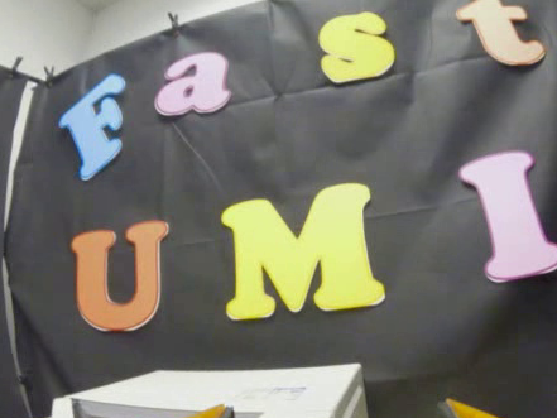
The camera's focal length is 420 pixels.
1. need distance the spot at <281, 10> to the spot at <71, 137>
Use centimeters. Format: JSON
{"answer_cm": 75.7}
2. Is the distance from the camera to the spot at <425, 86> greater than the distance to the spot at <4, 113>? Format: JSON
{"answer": false}
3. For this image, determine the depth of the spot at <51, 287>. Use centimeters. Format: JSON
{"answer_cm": 99.0}
